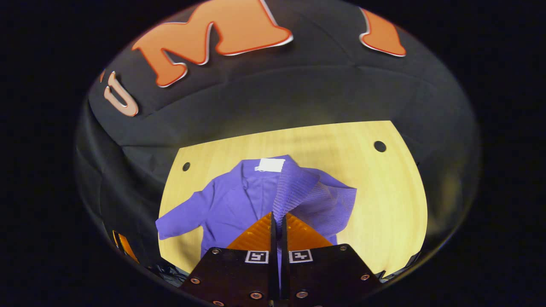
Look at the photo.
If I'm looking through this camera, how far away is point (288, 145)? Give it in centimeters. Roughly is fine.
51 centimeters
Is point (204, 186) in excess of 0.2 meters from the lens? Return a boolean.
true
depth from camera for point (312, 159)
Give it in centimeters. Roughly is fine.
45 centimeters
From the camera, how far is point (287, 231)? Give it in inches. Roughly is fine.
4 inches
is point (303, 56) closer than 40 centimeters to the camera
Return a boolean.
true
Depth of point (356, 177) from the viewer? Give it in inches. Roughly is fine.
15 inches
